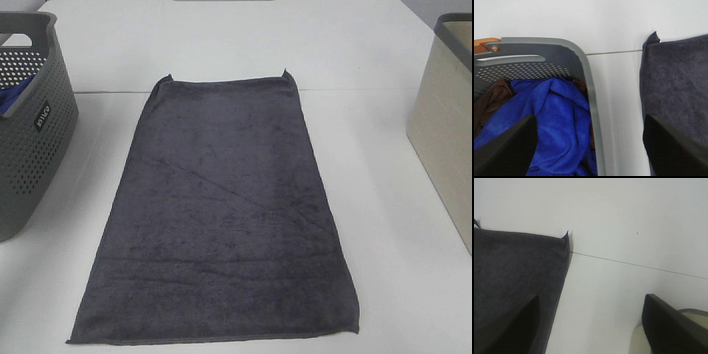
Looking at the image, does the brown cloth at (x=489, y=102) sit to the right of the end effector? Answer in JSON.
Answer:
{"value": false}
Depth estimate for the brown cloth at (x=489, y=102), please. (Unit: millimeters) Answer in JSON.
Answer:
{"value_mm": 365}
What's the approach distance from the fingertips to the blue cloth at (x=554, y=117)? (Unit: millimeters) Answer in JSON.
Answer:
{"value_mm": 189}
